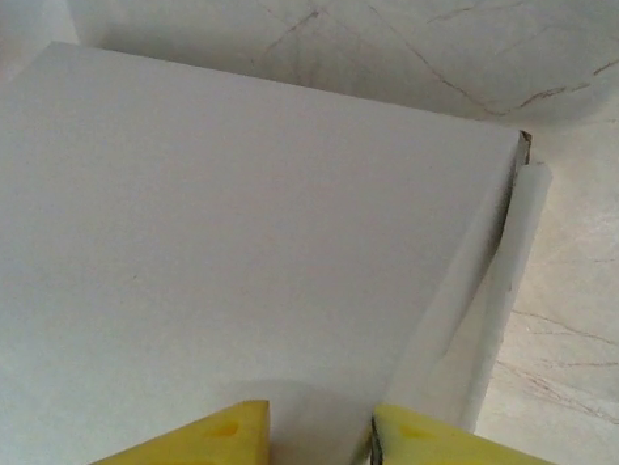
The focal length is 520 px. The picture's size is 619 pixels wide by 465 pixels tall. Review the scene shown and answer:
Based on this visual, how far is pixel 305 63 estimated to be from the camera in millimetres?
159

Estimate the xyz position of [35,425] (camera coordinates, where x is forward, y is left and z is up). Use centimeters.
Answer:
(11.0, 5.9, -4.2)

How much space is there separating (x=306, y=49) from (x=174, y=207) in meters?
0.066

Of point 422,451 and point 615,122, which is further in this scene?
point 615,122

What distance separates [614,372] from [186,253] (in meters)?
0.131

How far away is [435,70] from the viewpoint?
136 millimetres

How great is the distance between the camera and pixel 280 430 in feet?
0.305

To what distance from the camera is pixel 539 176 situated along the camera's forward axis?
4.94 inches

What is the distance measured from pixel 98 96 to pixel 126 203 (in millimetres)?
45

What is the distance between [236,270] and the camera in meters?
0.111

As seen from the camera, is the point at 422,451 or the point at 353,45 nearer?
the point at 422,451

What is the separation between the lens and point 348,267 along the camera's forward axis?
4.09 inches

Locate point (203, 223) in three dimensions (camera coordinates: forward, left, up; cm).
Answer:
(12.0, 2.5, 0.2)

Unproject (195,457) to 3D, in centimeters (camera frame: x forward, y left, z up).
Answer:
(7.1, 1.6, -3.1)

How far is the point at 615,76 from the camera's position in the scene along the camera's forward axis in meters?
0.112

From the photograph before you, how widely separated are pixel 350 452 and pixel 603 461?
0.135m

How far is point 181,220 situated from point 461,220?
6.4 centimetres

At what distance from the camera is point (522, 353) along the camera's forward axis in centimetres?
17.0

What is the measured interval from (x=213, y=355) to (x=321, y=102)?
0.217 feet

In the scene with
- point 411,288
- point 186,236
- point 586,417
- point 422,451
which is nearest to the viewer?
point 422,451

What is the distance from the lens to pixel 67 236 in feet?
0.431

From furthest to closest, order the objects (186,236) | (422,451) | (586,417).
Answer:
(586,417)
(186,236)
(422,451)
